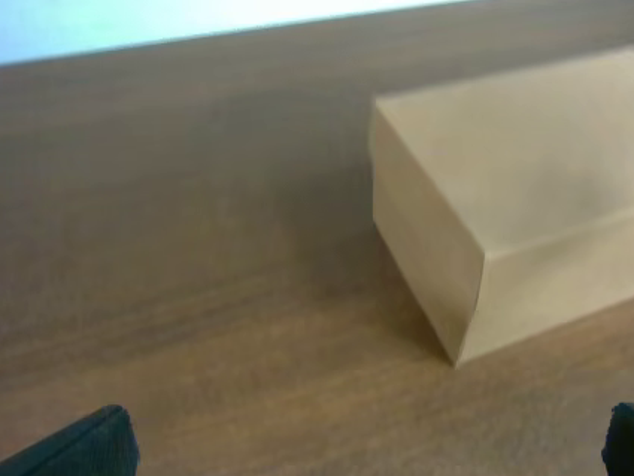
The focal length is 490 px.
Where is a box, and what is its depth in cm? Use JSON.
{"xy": [573, 173], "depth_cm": 24.1}
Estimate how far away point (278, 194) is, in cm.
38.3
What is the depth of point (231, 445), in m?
0.252
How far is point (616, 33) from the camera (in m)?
0.581
